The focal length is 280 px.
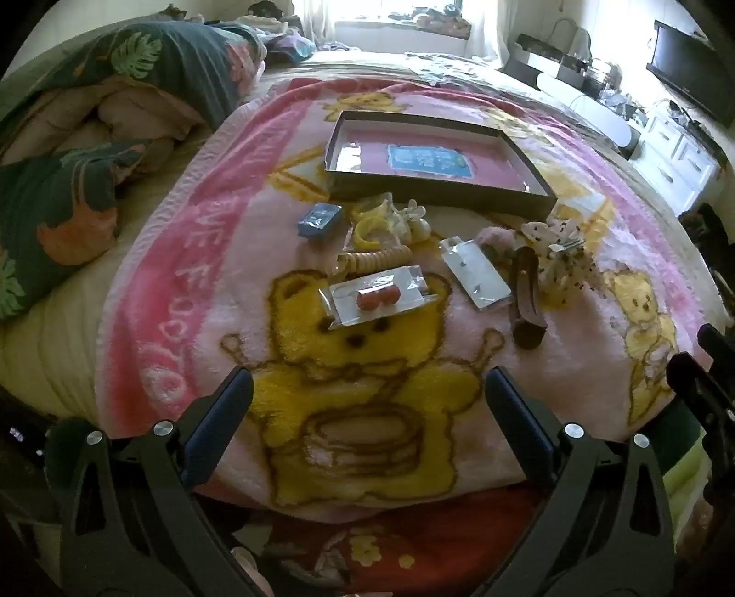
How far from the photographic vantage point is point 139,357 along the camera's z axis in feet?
0.574

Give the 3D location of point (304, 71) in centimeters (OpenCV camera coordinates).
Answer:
(-24.5, -87.7, 85.0)

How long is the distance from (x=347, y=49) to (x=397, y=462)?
9.027 ft

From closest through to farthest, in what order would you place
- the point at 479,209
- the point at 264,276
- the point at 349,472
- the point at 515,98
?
the point at 349,472 < the point at 264,276 < the point at 479,209 < the point at 515,98

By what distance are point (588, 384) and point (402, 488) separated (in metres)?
0.188

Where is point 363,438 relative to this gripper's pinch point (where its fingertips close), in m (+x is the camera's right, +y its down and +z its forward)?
(-0.002, 0.066, 0.047)

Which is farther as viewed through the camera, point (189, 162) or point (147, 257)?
point (189, 162)

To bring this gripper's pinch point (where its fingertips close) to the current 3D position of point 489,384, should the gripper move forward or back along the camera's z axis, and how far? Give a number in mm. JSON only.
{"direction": "back", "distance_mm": 26}

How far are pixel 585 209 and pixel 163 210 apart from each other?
652 mm

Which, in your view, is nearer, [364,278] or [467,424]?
[467,424]

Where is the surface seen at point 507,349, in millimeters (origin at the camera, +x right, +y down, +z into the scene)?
(114, 46, 205)

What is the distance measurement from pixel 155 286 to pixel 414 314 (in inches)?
10.06

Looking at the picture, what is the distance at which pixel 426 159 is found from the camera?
1.247 feet

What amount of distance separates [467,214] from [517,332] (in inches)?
6.49

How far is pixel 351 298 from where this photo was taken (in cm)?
22.0

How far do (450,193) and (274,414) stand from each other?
285 mm

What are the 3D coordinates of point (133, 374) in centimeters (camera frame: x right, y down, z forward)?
(-19.4, 6.8, 16.8)

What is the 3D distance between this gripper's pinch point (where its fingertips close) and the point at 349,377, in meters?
0.068

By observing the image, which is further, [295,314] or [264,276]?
[264,276]

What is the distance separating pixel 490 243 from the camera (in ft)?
0.821

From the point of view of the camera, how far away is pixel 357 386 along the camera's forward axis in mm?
190

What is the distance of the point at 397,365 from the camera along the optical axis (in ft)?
0.648

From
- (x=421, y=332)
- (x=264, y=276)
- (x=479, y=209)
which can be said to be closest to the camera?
(x=421, y=332)

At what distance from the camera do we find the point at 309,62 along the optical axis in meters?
0.965

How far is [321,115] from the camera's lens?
0.492 meters

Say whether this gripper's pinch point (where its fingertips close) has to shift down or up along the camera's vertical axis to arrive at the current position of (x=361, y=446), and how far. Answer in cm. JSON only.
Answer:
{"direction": "down", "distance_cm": 7.2}

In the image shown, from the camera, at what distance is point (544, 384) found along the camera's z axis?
0.192m
